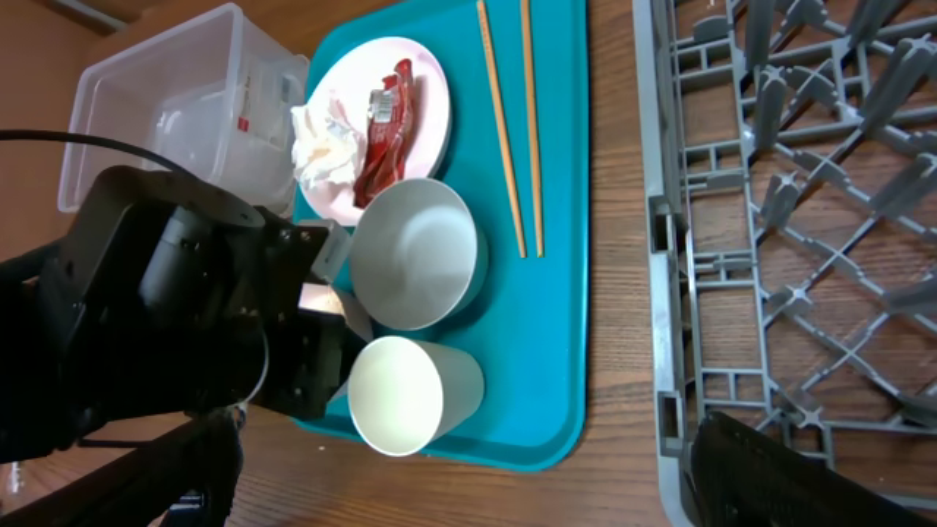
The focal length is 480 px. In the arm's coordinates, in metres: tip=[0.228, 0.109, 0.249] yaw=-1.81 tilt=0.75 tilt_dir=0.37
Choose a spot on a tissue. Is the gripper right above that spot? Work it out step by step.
Tissue: at (325, 144)
Going straight down, the gripper lands at: (643, 370)
Offset right in the picture: about -0.280 m
Offset up in the picture: about 0.208 m
Picture right, in the arm's axes = (cos(yaw), sin(yaw)) = (cos(-1.81), sin(-1.81)) = (-0.237, -0.972)
Picture up, in the arm's axes = (-sin(yaw), cos(yaw)) = (0.972, -0.237)
Move = offset right * picture right + offset up * picture up = -0.280 * (-0.237, -0.972) + 0.208 * (0.972, -0.237) = (0.269, 0.223) m
Target = tip + move = (0.228, 0.109) + (0.269, 0.223) = (0.497, 0.332) m
Distance to move = sqrt(0.269^2 + 0.223^2) = 0.349 m
Lined up (within 0.02 m)? 0.349 >= 0.02, so no
